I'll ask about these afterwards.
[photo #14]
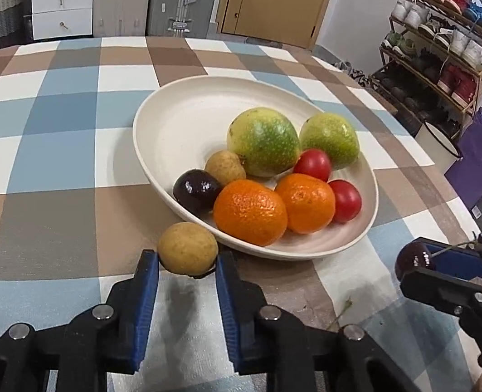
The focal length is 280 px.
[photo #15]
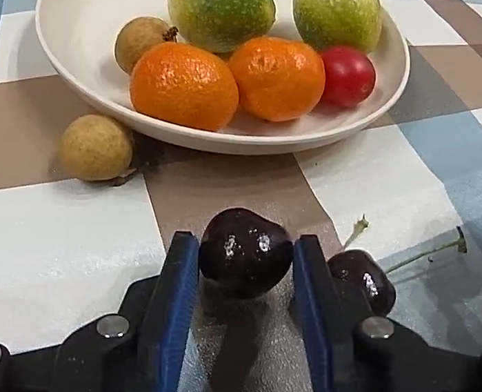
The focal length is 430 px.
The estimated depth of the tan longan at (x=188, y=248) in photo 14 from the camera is 13 centimeters.
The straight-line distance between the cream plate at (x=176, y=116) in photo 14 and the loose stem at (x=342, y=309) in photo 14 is 22 centimeters.
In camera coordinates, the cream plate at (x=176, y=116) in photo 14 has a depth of 26 centimeters.
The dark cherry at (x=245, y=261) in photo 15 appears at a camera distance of 13 centimeters.
